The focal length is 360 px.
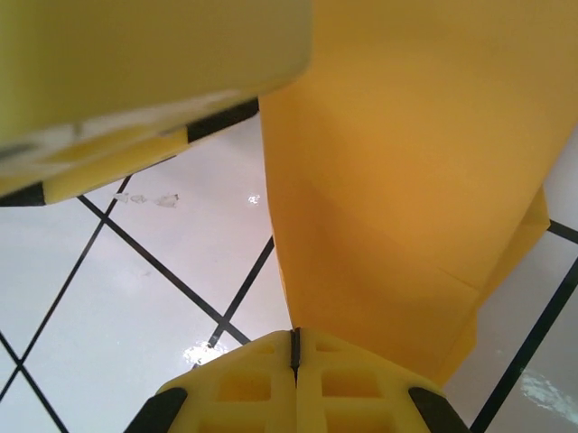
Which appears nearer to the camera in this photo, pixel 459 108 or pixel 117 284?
pixel 459 108

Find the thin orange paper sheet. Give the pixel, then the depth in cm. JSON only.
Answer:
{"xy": [405, 179], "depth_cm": 13.7}

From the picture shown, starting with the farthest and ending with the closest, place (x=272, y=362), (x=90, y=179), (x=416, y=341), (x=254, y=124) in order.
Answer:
(x=254, y=124) > (x=416, y=341) > (x=90, y=179) > (x=272, y=362)

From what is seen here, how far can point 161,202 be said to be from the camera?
19.0 cm

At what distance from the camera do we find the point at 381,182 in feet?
0.463

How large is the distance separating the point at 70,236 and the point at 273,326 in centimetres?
14.3

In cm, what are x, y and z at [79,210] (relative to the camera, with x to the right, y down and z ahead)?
(-12.7, -0.6, 21.4)

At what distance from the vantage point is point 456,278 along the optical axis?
0.407ft

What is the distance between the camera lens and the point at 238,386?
72 millimetres

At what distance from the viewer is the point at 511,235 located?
4.72 inches

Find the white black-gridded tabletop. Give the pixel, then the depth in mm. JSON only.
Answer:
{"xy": [117, 308], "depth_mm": 187}

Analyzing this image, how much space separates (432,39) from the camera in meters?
0.137

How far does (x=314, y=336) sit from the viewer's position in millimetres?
85

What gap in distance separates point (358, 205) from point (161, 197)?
108 millimetres

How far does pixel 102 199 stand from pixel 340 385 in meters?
0.187

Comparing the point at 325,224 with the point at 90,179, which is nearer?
the point at 90,179

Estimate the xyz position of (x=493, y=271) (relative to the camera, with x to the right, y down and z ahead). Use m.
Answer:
(0.072, 0.018, 0.124)

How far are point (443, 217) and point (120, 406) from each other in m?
0.172

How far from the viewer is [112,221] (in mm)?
201
